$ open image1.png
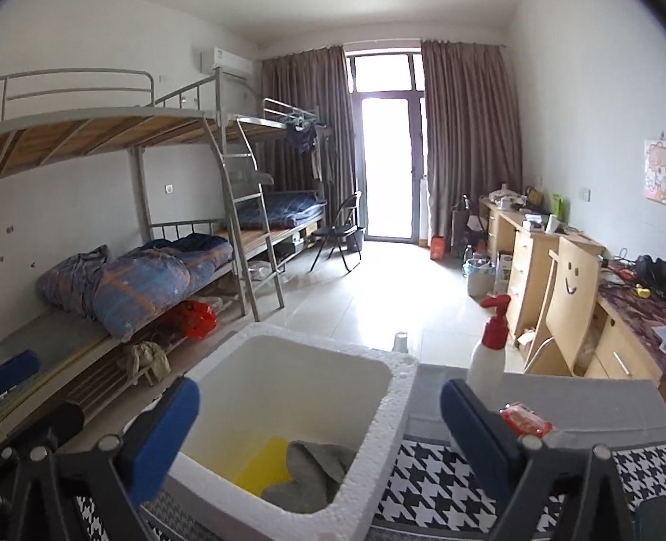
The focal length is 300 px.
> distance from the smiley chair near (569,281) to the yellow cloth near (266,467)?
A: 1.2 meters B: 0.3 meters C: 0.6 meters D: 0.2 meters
A
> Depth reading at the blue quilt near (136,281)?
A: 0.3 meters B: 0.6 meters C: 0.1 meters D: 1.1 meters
D
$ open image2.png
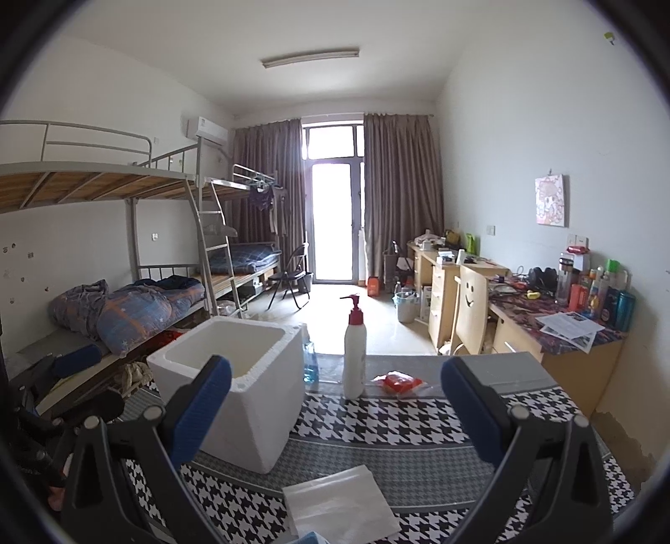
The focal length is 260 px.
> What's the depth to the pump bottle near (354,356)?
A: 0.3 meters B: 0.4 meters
B
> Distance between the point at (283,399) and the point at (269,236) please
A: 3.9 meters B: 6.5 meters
A
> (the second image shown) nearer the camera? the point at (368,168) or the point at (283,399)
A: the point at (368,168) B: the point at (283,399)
B
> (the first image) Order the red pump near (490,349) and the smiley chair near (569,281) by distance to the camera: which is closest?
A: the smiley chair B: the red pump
B
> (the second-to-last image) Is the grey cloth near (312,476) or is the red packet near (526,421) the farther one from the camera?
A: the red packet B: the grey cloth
A
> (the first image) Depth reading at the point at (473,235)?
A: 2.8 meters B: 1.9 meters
A
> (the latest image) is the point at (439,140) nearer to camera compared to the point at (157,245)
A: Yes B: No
B
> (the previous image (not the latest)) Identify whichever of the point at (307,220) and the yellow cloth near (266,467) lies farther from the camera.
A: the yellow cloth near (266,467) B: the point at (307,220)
B
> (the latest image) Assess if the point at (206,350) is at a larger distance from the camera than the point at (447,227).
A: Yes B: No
B
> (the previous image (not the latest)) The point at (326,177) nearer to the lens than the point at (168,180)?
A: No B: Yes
A
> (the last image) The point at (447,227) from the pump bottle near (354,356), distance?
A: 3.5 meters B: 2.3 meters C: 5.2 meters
A
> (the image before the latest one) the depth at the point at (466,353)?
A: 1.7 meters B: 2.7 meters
A
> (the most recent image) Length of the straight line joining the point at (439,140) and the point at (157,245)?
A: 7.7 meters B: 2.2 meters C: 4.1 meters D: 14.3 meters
C
